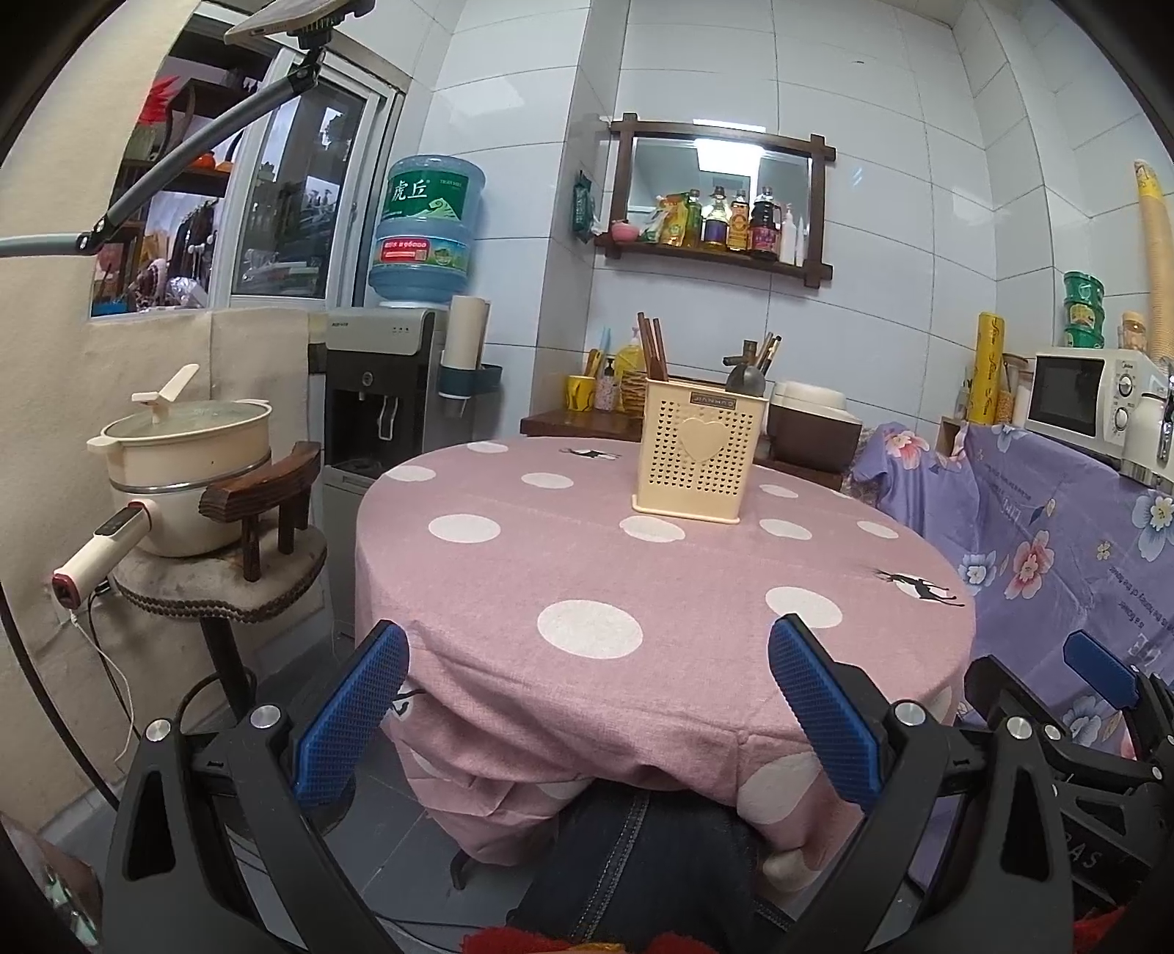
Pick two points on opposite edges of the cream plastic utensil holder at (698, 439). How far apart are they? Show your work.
True span ≈ 13.5 cm
Opposite edges: (640, 443), (752, 459)
Span in the image = sqrt((752 - 640)^2 + (459 - 443)^2) = 113 px
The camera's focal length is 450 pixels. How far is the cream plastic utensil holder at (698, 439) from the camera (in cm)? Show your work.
Depth = focal length * true span / span in the image = 450 * 13.5 / 113 = 53.8 cm
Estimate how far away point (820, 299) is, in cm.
122.6
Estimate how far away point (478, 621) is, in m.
0.284
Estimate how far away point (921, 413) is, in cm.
121.2
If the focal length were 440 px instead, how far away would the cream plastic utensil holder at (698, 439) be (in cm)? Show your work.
Depth = focal length * true span / span in the image = 440 * 13.5 / 113 = 52.6 cm
